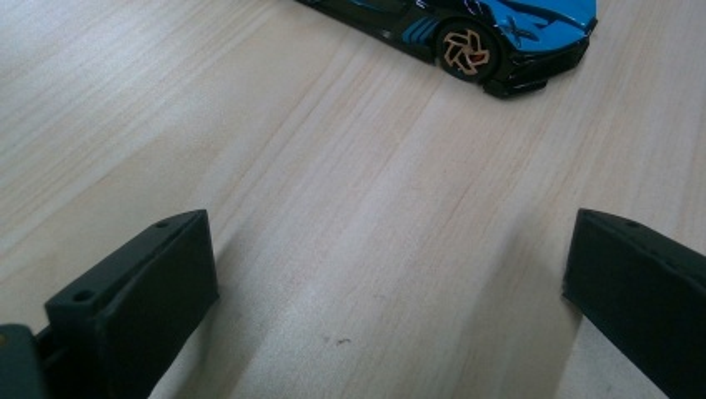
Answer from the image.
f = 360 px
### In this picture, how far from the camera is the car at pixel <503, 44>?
That's 11.3 cm.

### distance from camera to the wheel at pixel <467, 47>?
Looks like 12.1 cm.

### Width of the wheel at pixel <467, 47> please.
Approximately 2.2 cm.

